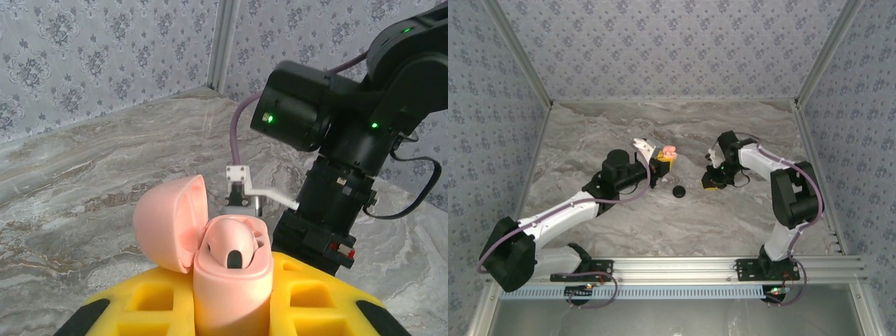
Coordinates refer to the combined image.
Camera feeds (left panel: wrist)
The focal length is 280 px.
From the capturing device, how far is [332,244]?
21.7 centimetres

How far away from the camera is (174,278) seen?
0.064 metres

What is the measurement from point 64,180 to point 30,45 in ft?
0.717

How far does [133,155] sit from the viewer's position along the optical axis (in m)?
0.489

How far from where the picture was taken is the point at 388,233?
18.10 inches

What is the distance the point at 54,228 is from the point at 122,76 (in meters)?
0.357

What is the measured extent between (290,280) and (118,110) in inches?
24.69

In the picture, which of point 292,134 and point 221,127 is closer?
point 292,134

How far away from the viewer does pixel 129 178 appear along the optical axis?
0.445m

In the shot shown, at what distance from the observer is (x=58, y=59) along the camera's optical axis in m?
0.463

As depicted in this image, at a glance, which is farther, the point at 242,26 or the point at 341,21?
the point at 242,26

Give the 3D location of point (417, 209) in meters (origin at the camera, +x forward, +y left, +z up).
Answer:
(0.526, -0.379, -0.080)

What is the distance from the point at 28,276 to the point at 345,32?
2.260 ft

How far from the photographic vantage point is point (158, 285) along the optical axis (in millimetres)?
63

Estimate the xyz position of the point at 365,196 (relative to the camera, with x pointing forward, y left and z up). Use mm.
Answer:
(226, -118, -23)

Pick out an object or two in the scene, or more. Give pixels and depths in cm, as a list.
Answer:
- case (231, 280): 5.4 cm

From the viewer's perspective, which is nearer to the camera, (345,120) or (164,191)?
(164,191)

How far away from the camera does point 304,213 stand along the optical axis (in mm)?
234
